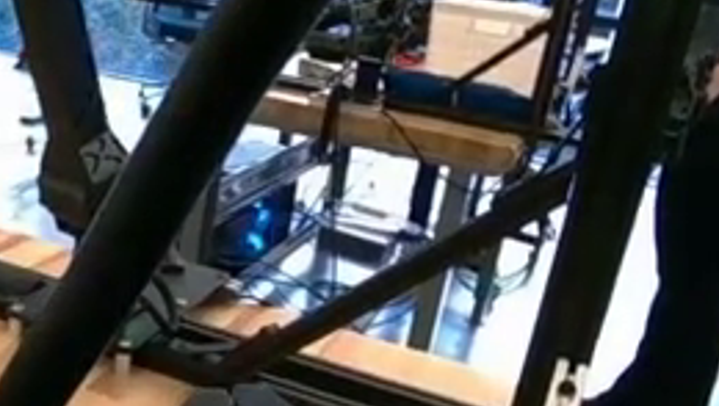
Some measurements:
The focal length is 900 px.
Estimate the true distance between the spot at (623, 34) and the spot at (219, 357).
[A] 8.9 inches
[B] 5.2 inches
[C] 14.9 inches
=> [C] 14.9 inches
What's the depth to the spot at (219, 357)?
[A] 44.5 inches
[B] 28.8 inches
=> [B] 28.8 inches
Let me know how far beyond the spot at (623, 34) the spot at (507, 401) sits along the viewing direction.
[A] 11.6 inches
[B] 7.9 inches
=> [B] 7.9 inches
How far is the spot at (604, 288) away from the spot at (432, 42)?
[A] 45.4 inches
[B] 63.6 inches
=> [B] 63.6 inches
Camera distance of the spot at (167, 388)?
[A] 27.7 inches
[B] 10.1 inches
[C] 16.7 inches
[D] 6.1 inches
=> [A] 27.7 inches
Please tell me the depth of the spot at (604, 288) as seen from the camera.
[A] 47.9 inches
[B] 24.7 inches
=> [B] 24.7 inches
